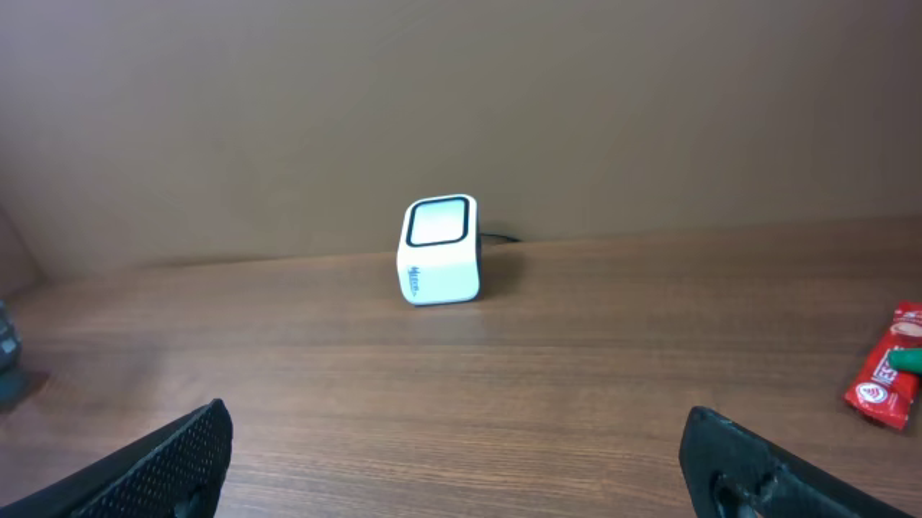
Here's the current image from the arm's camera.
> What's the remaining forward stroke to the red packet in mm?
~170 mm
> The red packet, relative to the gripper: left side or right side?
Right
